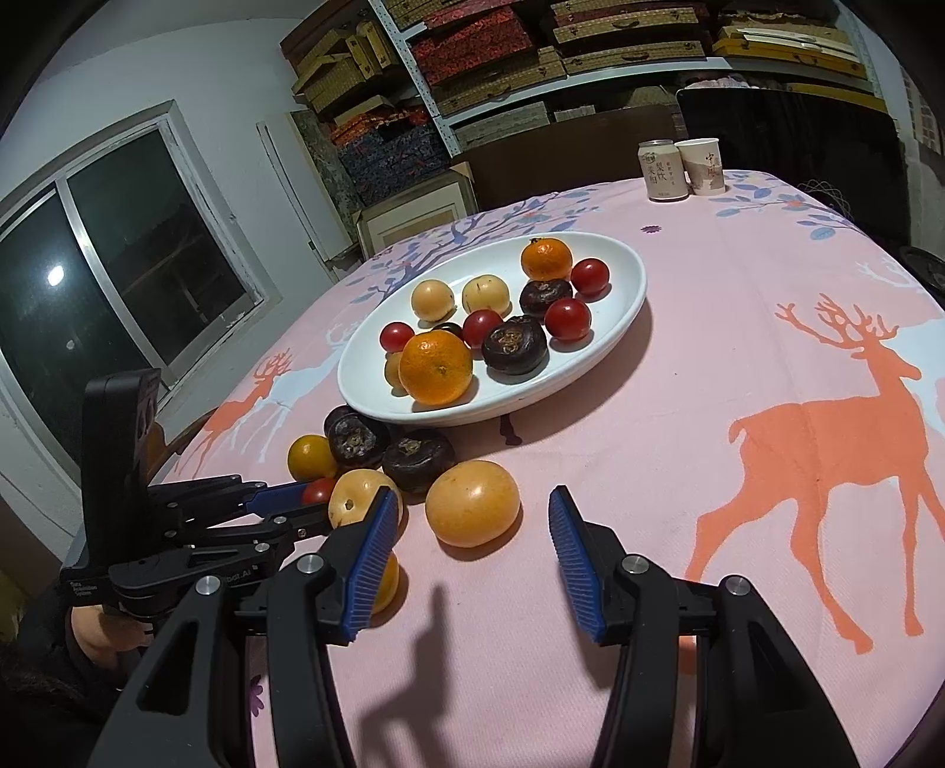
Comparing the tomato @ (569, 315) and the yellow fruit @ (473, 502), the physically smaller object is the tomato.
The white oval plate @ (352, 369) is placed, relative to the tomato @ (569, 315), to the left in this shot.
Toward the yellow fruit @ (473, 502), the tomato @ (569, 315) must move in the image in this vertical direction: down.
